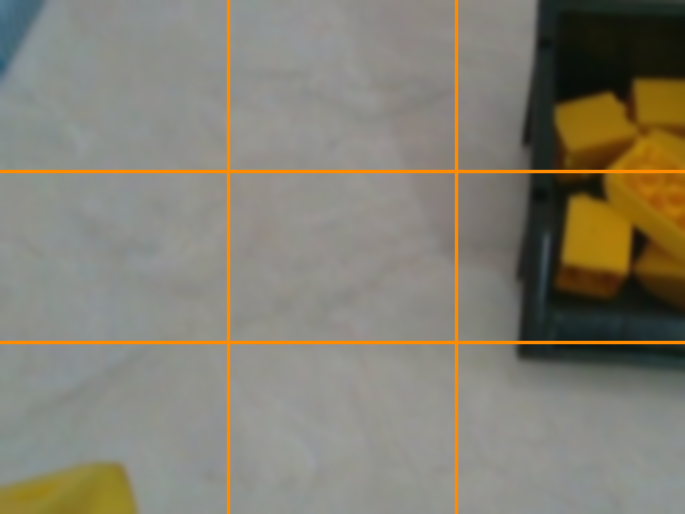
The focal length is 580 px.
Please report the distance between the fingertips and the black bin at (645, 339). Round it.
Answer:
8 inches away.
